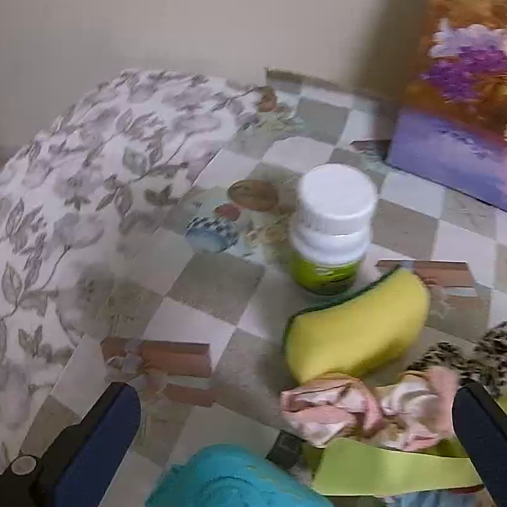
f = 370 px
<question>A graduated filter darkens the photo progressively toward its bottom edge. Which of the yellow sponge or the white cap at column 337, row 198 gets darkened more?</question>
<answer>the yellow sponge</answer>
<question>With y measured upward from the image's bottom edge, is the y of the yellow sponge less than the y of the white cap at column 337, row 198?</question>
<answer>yes</answer>
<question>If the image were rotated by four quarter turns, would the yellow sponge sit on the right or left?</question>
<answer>right</answer>
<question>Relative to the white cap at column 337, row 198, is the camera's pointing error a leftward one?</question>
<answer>yes</answer>
